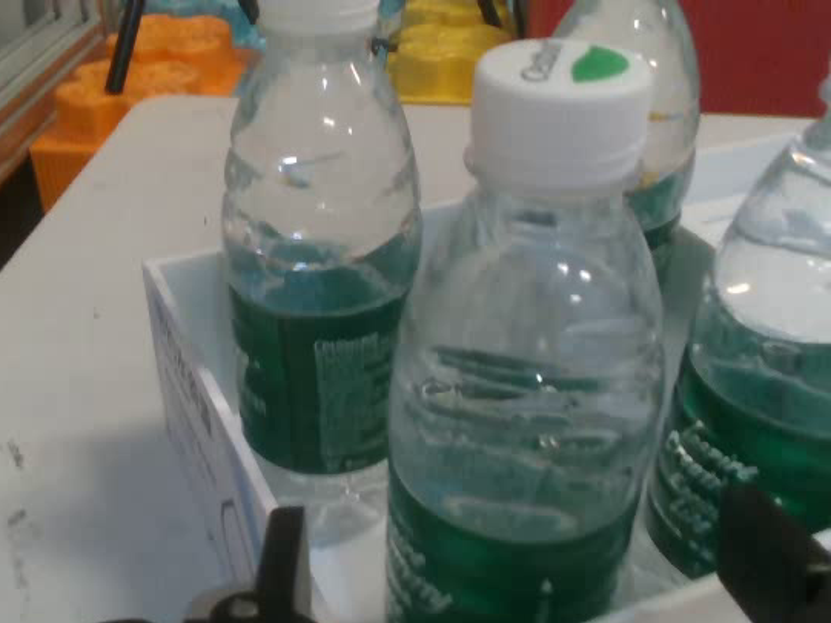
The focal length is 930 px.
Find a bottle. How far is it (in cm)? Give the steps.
Location: (529, 379)
Edges: (398, 349), (662, 364)
Size in pixels = sqrt((662 - 398)^2 + (364 - 349)^2) = 264 px
Real size ≈ 5.6 cm
Distance from the camera = focal length * real size / size in pixels = 930 * 5.6 / 264 = 19.7 cm
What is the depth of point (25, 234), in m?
0.965
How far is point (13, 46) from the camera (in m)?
0.875
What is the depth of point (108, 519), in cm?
33.4
